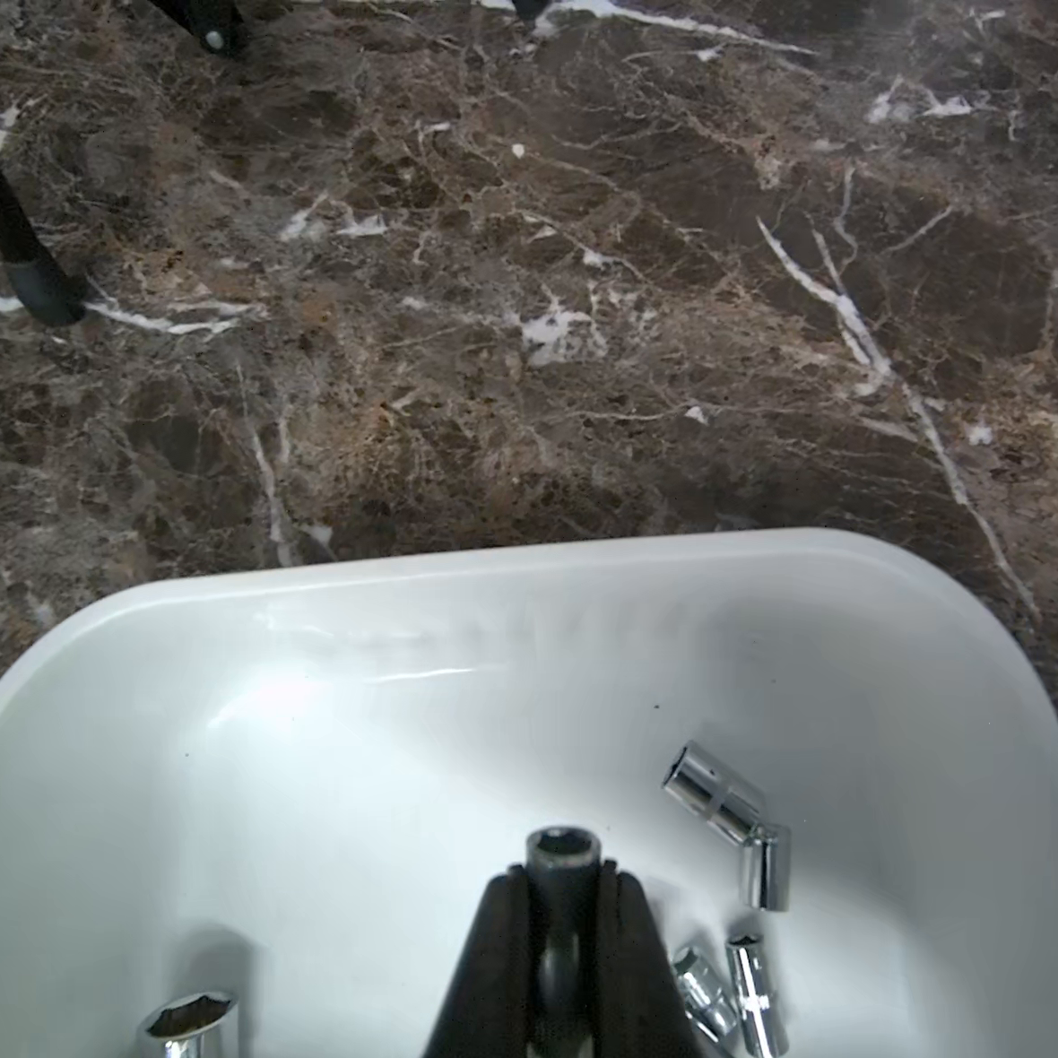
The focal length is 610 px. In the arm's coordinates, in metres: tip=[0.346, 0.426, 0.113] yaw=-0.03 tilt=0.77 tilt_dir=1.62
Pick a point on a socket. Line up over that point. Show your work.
Socket: pixel (565, 855)
Spot straight below the gripper: (558, 896)
Offset right in the image ~ 0.002 m
Offset up in the image ~ 0.006 m
Image right, in the arm's axes = (cos(yaw), sin(yaw)) = (cos(-0.03), sin(-0.03)) = (1.000, -0.030)
Image up, in the arm's axes = (-sin(yaw), cos(yaw)) = (0.030, 1.000)
Move = offset right * image right + offset up * image up = 0.002 * (1.000, -0.030) + 0.006 * (0.030, 1.000) = (0.002, 0.006) m
New position = tip + move = (0.346, 0.426) + (0.002, 0.006) = (0.348, 0.432) m
Length of the move = sqrt(0.002**2 + 0.006**2) = 0.006 m
Lined up before moving (within 0.02 m)? 0.006 < 0.02, so yes
